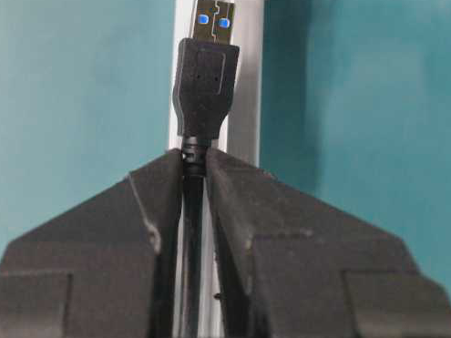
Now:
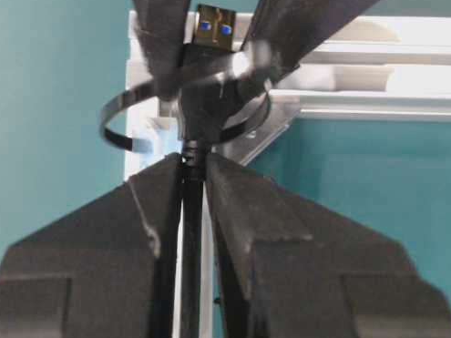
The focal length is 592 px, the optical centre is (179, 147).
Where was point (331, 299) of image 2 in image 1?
on the gripper
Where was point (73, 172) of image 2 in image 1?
out of view
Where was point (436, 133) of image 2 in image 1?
out of view
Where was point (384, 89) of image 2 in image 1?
out of view
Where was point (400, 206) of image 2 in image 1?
[435, 25]
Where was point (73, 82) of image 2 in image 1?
out of view
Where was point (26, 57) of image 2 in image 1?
out of view
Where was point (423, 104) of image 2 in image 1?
out of view
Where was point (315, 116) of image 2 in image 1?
out of view
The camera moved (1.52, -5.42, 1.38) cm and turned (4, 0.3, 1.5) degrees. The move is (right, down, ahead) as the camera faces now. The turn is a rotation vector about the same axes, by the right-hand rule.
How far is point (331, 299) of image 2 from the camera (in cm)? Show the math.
Match in image 1: it moves with the camera, so can't triangulate
Estimated depth: about 7.2 cm
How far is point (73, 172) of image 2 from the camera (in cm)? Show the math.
Match in image 1: out of view, so can't triangulate
Estimated depth: about 21.8 cm
